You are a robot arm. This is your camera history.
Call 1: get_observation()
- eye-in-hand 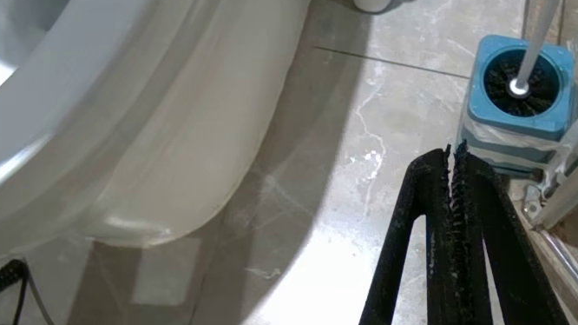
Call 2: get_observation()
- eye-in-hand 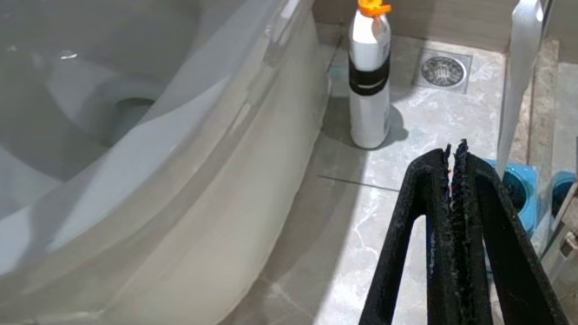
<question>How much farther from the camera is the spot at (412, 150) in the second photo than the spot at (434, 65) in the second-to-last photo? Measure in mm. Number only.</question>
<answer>139</answer>
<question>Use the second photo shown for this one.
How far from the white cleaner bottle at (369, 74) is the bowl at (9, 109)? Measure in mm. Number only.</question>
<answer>389</answer>
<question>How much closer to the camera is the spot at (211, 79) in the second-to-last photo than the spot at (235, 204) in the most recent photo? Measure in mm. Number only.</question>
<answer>97</answer>
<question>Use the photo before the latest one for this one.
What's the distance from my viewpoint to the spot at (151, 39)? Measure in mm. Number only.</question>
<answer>331</answer>
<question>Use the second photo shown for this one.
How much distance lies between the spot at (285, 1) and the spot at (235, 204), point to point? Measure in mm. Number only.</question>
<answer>221</answer>
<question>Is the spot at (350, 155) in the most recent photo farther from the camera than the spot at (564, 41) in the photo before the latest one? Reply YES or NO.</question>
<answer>YES.</answer>
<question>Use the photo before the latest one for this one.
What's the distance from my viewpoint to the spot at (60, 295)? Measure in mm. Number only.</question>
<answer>643</answer>
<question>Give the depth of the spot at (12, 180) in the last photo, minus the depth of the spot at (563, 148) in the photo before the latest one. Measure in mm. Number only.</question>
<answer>97</answer>
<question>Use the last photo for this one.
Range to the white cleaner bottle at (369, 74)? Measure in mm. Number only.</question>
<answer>707</answer>
